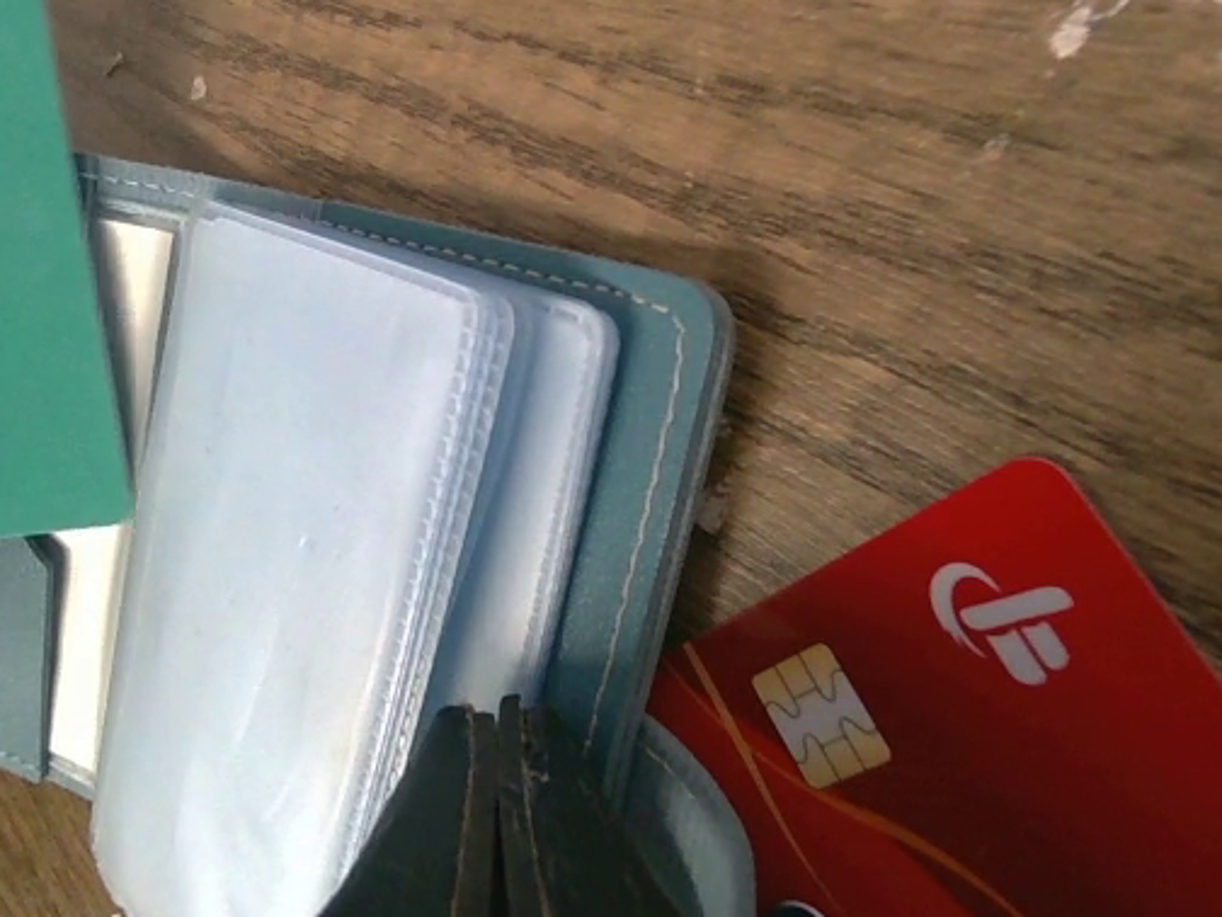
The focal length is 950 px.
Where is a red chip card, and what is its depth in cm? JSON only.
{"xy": [973, 743], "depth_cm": 7.5}
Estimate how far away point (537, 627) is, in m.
0.09
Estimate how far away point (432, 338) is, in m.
0.09
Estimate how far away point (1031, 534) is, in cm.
7.2
